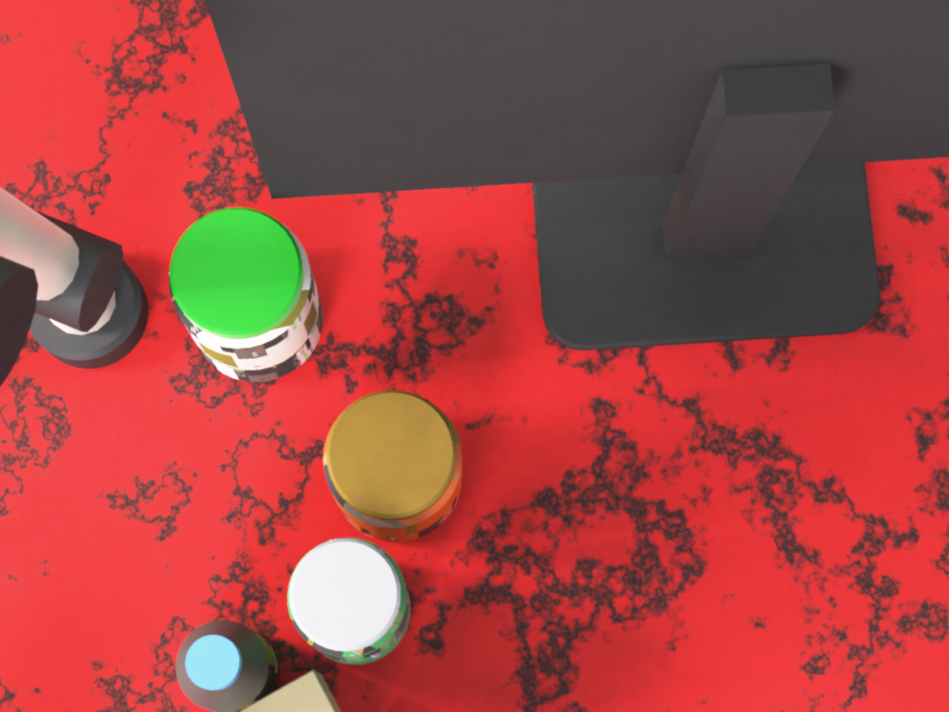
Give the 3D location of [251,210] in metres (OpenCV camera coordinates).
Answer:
(-0.131, -0.085, 1.048)

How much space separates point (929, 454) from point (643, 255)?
22.3cm

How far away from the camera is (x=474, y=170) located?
1.039 metres

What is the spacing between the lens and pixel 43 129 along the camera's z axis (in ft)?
3.901

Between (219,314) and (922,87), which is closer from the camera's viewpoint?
(922,87)

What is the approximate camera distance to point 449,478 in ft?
3.420

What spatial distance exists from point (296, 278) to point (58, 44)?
0.290 metres

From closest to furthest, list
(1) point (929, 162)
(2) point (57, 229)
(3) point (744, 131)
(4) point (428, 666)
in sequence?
1. (3) point (744, 131)
2. (2) point (57, 229)
3. (4) point (428, 666)
4. (1) point (929, 162)

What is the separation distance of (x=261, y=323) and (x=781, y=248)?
35.3 centimetres

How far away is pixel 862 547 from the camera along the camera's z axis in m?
1.134

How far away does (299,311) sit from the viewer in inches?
41.53

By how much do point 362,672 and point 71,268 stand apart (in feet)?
1.018

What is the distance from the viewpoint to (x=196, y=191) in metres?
1.181

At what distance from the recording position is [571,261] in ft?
3.813

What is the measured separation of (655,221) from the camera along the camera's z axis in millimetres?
1169

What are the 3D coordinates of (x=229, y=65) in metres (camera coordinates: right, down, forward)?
(-0.118, -0.139, 0.859)

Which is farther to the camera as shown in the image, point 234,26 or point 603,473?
point 603,473

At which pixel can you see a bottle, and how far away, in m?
[226,667], 0.994 m
